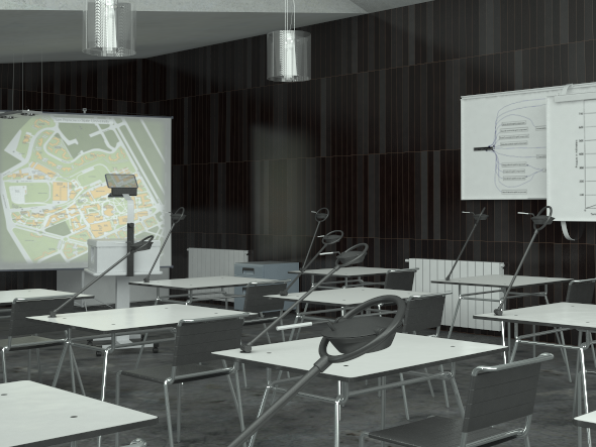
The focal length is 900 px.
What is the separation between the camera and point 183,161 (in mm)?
11590

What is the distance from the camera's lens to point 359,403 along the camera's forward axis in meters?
5.49

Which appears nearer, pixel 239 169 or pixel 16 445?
pixel 16 445

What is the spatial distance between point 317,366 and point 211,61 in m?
10.2

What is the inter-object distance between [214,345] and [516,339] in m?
1.48

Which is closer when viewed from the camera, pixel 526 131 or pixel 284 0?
pixel 526 131

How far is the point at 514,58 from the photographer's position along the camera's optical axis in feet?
26.6

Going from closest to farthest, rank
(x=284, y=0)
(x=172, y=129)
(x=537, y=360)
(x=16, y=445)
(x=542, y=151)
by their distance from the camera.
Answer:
1. (x=16, y=445)
2. (x=537, y=360)
3. (x=542, y=151)
4. (x=284, y=0)
5. (x=172, y=129)

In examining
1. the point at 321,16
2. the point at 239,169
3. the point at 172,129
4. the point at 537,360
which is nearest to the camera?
the point at 537,360

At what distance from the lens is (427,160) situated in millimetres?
8792

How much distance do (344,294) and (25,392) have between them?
314 centimetres

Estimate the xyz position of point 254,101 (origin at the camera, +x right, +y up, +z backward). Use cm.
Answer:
(-52, 146, -1062)

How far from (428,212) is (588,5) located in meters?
2.46

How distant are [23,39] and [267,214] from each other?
3.38 meters

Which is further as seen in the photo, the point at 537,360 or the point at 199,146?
the point at 199,146

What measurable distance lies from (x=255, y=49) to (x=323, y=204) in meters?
2.18

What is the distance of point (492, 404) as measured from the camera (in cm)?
286

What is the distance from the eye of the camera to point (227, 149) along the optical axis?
10960 millimetres

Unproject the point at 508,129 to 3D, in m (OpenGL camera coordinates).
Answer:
(1.92, 0.86, -8.09)

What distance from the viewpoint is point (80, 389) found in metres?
5.92

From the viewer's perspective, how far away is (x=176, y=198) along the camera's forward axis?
11.7m

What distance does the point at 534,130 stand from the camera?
7.90 m

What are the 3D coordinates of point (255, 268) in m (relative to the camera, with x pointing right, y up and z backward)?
(-0.46, -0.49, -9.77)
